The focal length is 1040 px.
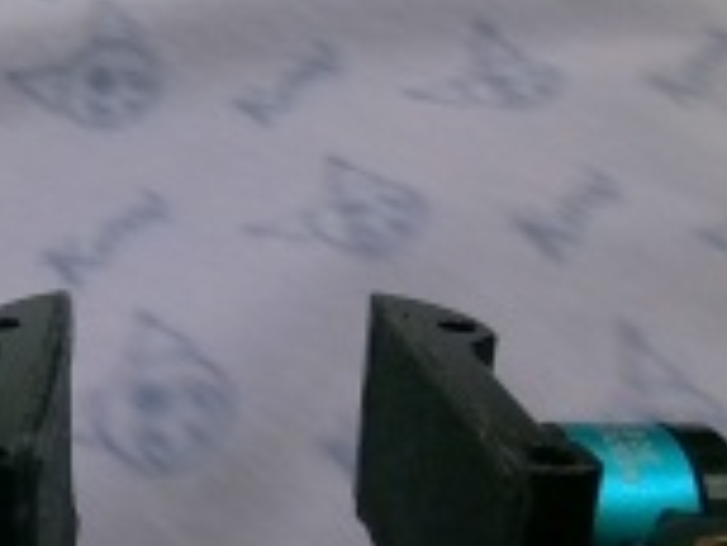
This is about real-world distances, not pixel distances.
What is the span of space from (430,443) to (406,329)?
0.013m

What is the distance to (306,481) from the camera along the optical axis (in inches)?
6.31

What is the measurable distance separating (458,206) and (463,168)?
10 mm

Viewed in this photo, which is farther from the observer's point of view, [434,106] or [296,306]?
[434,106]

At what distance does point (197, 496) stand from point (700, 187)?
0.125 metres

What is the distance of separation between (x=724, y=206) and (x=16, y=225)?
0.449ft

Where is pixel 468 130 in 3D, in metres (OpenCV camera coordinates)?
(0.020, -0.029, 0.223)

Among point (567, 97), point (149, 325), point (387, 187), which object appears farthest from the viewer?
point (567, 97)

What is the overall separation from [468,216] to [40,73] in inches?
3.45

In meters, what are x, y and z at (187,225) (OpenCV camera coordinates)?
(-0.032, -0.009, 0.188)

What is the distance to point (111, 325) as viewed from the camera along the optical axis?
0.557ft

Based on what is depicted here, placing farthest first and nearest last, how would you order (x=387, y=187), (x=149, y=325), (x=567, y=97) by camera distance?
(x=567, y=97) → (x=387, y=187) → (x=149, y=325)

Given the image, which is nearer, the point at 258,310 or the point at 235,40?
the point at 258,310

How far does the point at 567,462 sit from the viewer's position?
0.259 ft

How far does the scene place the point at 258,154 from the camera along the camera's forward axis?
0.670 feet

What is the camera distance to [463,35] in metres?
0.240

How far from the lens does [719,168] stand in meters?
0.229

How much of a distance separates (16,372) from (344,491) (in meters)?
0.087

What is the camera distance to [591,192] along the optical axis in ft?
0.716

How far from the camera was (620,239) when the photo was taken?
0.211 metres

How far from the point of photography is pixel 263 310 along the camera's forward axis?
0.583ft

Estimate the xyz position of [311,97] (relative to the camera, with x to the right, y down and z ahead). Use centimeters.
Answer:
(-1.2, -3.6, 21.9)
